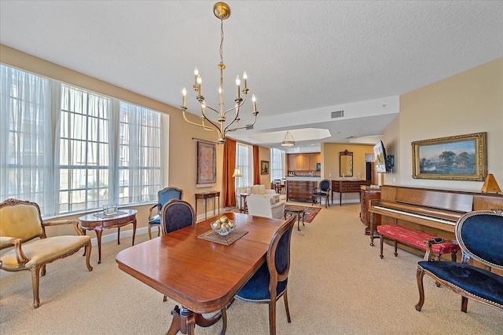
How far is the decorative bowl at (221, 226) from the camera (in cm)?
175.2
